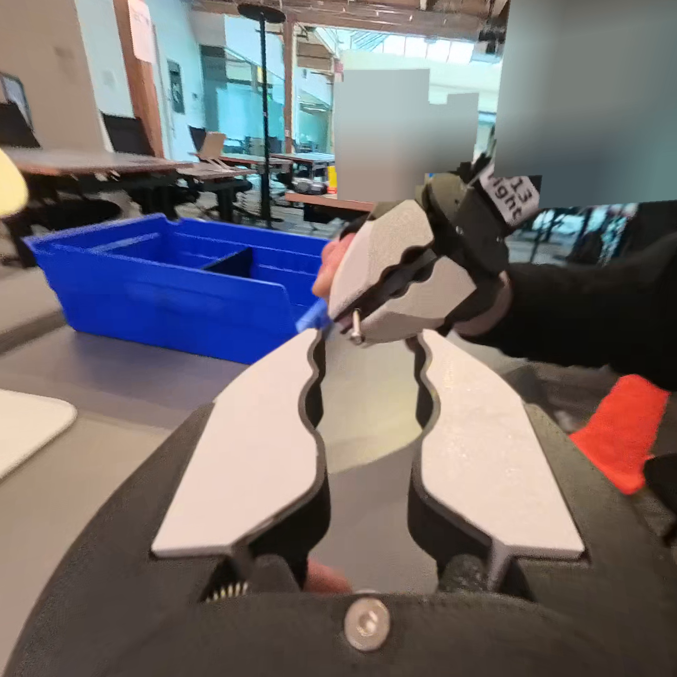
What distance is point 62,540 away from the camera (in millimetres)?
231

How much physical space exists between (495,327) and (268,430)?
0.30 m

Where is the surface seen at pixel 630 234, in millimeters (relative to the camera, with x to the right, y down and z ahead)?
(1891, -665, 2303)

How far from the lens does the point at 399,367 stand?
43.9 cm

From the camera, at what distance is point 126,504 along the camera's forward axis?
0.230 ft

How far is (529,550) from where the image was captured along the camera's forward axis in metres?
0.06

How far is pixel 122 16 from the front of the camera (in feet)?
12.26

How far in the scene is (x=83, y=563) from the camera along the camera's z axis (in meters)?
0.06

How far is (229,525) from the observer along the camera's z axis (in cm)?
6.5

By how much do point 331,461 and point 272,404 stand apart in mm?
220

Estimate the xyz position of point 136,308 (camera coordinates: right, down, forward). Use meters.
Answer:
(-0.210, -0.029, 0.419)

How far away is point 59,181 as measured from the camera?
2.15 meters

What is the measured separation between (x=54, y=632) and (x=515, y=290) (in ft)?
1.15

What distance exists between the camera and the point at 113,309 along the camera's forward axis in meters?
0.43

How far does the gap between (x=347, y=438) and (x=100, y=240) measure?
15.86 inches

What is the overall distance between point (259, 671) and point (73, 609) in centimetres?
3.1

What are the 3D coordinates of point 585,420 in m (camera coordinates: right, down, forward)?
(1.150, 0.383, 1.616)
